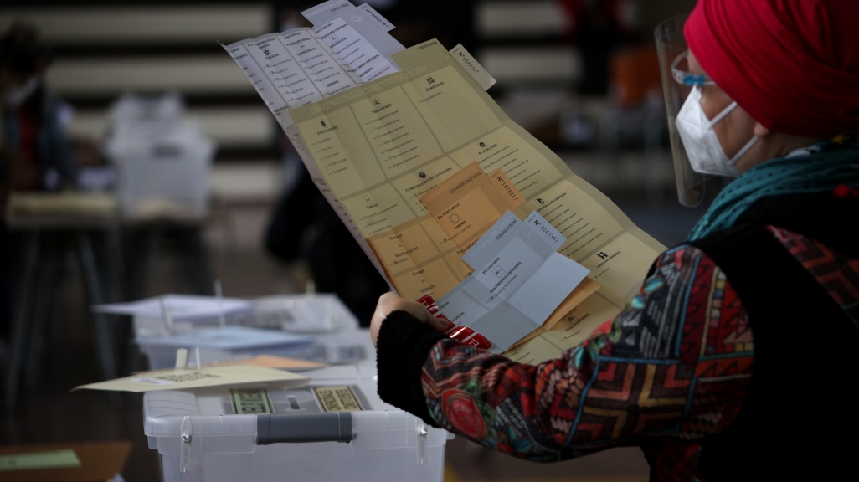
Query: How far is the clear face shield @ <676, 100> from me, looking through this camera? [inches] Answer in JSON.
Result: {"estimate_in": 64.3}
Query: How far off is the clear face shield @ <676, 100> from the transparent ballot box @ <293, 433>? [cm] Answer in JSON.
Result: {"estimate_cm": 65.3}
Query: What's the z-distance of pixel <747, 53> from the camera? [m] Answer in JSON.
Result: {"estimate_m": 1.402}
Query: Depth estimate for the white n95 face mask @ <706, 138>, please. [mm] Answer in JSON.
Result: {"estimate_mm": 1551}
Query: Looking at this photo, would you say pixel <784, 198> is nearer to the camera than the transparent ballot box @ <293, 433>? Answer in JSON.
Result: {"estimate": true}
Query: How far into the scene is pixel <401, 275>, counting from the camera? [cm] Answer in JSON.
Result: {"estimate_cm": 151.5}
